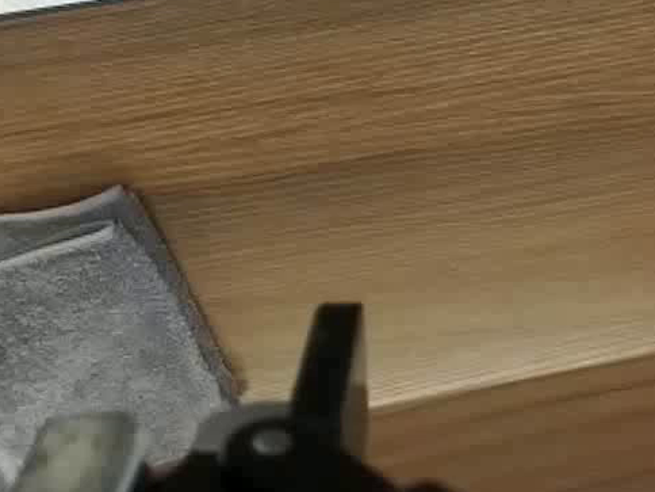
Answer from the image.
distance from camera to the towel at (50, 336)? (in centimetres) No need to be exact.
57
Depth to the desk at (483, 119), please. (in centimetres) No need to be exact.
55
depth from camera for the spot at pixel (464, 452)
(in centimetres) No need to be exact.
65
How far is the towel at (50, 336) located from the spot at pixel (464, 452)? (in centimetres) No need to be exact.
27
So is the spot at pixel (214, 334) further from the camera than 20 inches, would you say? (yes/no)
Yes.
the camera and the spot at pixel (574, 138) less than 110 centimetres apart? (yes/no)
Yes.
